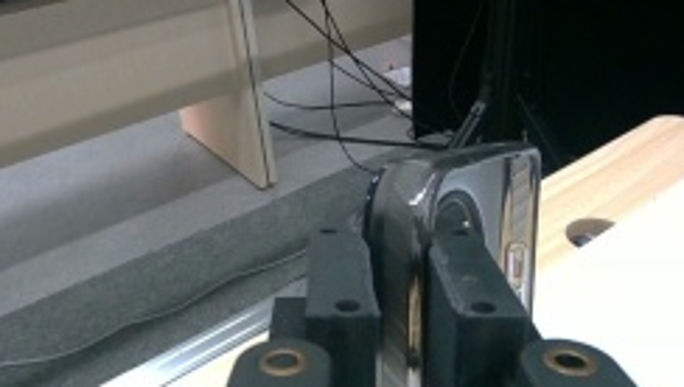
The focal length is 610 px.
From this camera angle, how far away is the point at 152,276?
61.66 inches

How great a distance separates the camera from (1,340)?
140.4 centimetres

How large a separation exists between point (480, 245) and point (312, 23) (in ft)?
5.502

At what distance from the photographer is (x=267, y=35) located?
65.24 inches

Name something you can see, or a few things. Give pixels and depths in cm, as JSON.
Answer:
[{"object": "phone", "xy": [475, 206], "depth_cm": 12.0}]

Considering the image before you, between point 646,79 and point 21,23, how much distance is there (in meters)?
1.326

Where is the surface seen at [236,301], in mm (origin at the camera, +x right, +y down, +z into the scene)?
(-254, 262, 1461)

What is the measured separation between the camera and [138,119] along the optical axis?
5.146 feet

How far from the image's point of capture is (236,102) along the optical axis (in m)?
1.774

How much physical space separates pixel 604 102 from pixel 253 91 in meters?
0.900

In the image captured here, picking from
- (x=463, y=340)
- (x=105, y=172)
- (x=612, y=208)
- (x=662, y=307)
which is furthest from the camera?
(x=105, y=172)

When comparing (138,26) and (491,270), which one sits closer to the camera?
(491,270)

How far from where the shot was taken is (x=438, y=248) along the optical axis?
0.095 meters

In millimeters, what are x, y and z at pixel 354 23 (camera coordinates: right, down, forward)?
(36, -488, 1785)

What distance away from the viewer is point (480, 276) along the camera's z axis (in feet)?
0.281

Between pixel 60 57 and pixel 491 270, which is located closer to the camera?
pixel 491 270

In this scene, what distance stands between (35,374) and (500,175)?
56.62 inches

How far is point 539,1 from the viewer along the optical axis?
1.414m
